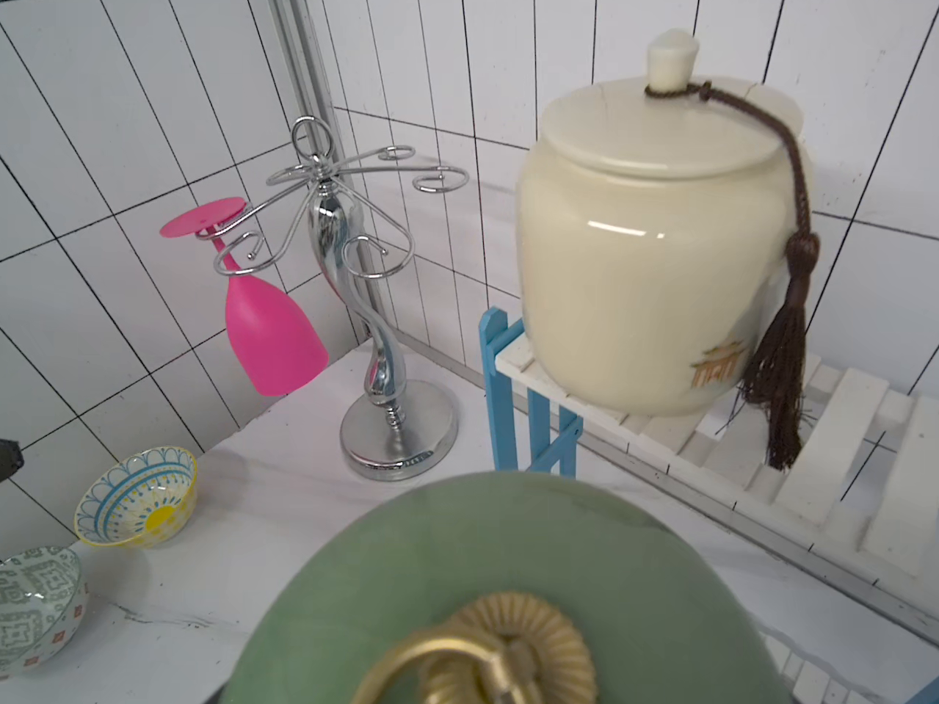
Is the jar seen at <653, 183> thinner than 200 mm in width?
(A) No
(B) Yes
(B) Yes
To get the jar over to the patterned bowl seen at <7, 624>, would it have to move closer to the camera or farther from the camera?
(A) farther
(B) closer
(A) farther
left or right: which way does the patterned bowl seen at <7, 624> go to reach the jar?
(A) right
(B) left
(A) right
Vertical direction only, in the image: which way is the jar from the patterned bowl seen at <7, 624>, up or down?
(A) up
(B) down
(A) up
